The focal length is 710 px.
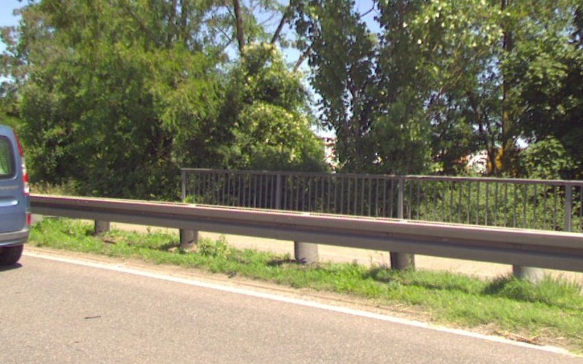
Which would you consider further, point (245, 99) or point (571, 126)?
point (245, 99)

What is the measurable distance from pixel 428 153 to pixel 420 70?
1329 mm

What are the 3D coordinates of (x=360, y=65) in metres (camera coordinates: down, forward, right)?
(-1.80, 11.08, 1.10)

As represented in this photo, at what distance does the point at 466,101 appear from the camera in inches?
719

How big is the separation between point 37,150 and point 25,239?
1.01 meters

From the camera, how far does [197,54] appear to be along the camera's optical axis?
534 inches

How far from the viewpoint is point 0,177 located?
7.61 meters

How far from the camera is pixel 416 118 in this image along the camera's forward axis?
10.9 metres

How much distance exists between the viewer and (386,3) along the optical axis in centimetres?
1036

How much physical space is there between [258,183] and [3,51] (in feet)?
86.0

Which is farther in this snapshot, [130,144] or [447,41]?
[130,144]

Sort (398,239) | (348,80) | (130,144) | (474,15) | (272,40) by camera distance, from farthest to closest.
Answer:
(130,144), (272,40), (348,80), (474,15), (398,239)

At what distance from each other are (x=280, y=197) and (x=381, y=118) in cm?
254

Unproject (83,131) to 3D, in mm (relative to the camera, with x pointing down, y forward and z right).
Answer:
(-1254, 18007, -5289)

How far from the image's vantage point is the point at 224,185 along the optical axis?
48.8 ft

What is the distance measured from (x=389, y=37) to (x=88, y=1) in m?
5.81

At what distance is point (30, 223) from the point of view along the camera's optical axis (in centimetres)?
791

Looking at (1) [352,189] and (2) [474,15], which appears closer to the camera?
(2) [474,15]

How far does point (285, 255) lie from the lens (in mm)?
8660

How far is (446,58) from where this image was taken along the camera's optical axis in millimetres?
11230

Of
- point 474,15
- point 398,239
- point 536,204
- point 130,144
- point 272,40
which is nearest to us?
point 398,239

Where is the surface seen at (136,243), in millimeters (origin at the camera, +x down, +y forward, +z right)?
(825, 9871, -2156)

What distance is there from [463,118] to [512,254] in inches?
458
